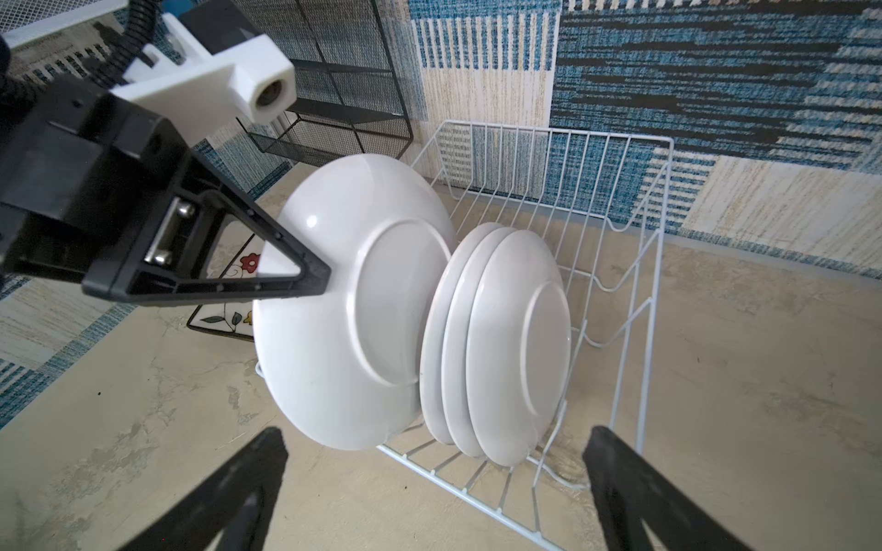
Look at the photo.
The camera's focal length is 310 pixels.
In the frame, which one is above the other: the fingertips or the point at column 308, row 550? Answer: The fingertips.
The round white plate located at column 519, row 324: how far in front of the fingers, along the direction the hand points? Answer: 127 mm.
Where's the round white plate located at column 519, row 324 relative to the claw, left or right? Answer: Right.
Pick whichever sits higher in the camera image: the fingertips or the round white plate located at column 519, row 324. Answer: The round white plate located at column 519, row 324.
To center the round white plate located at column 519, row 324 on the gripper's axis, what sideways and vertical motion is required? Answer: Right by 60 mm / down by 46 mm.
